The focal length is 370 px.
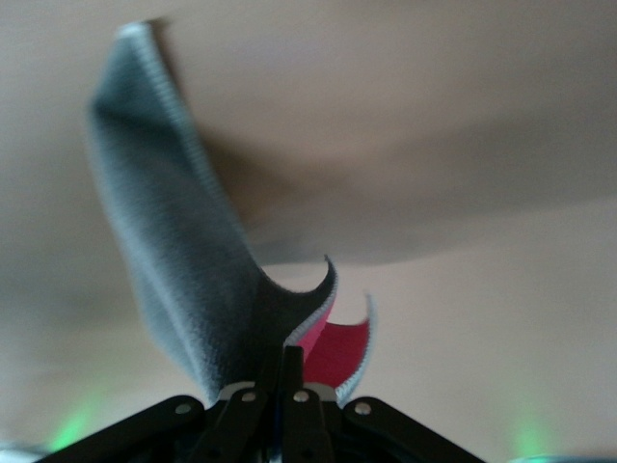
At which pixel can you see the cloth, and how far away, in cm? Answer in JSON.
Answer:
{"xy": [184, 260], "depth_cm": 17.4}

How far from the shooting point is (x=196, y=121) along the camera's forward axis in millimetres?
217

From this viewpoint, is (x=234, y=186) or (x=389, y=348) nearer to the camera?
(x=234, y=186)

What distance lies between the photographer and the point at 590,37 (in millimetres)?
166

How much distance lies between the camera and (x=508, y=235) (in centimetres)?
24.1

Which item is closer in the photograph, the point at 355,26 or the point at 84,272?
the point at 355,26

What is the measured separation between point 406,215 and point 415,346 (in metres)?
0.147

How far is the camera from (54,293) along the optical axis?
1.154 feet

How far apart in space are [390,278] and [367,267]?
0.020 metres

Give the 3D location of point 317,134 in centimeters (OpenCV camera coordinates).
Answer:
(0.4, -5.6, 21.3)

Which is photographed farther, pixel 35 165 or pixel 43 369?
pixel 43 369

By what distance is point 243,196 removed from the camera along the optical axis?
24.8cm

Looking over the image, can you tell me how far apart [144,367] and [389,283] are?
310mm

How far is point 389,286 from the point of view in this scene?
0.938 ft

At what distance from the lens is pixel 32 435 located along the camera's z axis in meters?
0.650

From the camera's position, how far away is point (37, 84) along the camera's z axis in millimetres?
215

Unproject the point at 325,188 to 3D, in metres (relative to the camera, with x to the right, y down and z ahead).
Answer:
(0.009, -0.028, 0.236)

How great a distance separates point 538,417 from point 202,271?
15.58 inches
